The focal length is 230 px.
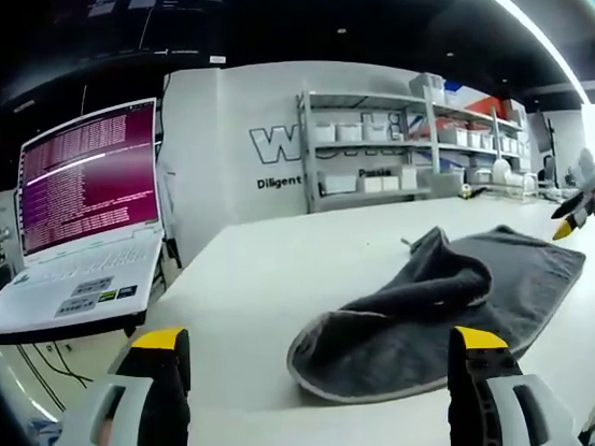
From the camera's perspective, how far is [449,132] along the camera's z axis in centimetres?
250.7

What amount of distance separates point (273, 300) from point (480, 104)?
17.571ft

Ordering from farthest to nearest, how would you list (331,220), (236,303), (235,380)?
(331,220) > (236,303) > (235,380)

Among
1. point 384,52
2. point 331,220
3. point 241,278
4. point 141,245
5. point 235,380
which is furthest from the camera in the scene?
point 384,52

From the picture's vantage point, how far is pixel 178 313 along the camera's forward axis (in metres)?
0.324

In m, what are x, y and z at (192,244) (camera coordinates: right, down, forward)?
(-1.268, 0.244, 2.523)

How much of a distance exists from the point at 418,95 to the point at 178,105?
122.51 inches

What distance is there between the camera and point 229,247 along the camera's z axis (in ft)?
2.289

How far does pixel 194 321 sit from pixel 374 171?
296.7cm

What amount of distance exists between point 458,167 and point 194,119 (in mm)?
3950

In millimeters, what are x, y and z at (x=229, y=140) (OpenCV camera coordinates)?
(-831, -1000, 2555)

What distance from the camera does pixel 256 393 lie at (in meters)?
0.167

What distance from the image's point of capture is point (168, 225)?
217.4cm

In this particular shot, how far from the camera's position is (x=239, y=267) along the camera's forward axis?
514mm

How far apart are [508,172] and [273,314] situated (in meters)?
1.535

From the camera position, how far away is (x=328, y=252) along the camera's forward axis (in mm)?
544

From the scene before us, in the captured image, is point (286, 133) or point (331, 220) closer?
point (331, 220)

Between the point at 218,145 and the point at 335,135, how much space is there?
1.334 meters

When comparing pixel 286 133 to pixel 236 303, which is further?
pixel 286 133

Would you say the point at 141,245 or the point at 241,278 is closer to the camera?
the point at 141,245

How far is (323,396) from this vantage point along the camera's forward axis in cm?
15.0

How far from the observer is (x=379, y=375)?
0.536 feet

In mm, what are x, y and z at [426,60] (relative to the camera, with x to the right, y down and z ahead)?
(1849, -2488, 2361)
